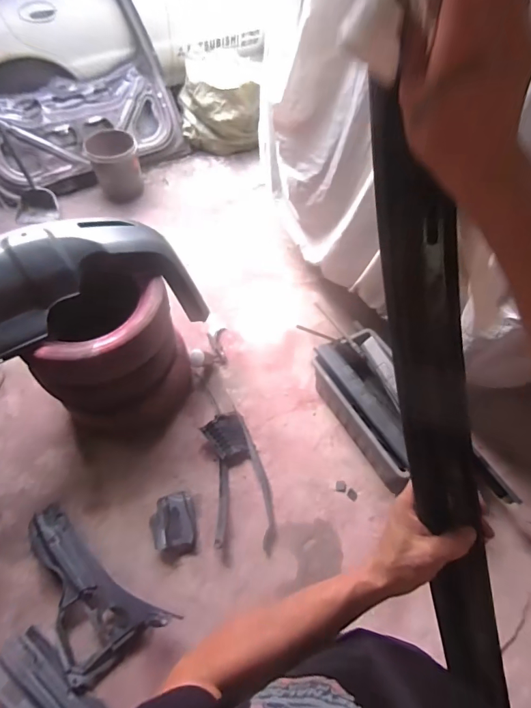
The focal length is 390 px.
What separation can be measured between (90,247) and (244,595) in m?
1.264

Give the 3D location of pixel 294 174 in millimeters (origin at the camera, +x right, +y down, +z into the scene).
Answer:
(121, -748, 1632)

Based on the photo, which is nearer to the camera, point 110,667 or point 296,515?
point 110,667

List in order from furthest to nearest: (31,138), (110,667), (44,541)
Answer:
(31,138) > (44,541) > (110,667)

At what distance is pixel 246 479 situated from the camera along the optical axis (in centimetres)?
150.5

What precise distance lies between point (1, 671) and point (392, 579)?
1368 millimetres

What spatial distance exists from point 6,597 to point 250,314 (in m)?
1.433

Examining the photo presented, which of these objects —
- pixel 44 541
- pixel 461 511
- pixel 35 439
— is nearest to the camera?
pixel 461 511

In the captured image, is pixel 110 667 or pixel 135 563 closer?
pixel 110 667

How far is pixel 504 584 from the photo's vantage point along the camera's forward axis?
4.571ft

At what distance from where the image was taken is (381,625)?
4.076 ft

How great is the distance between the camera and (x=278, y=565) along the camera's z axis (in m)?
1.396

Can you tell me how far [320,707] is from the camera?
0.269 metres

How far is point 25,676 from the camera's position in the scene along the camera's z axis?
3.764 ft

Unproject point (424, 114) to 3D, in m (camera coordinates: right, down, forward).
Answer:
(0.112, -0.169, 0.276)

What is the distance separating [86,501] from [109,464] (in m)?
0.150

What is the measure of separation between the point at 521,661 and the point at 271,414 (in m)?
1.160

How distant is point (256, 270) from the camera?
6.703 ft

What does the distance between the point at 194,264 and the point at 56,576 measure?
1492 mm

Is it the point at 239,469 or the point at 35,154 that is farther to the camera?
the point at 35,154

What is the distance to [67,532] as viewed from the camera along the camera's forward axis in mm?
1358

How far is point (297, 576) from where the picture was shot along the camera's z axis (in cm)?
138.5

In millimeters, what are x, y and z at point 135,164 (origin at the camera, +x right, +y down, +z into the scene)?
(-764, -1113, 2297)
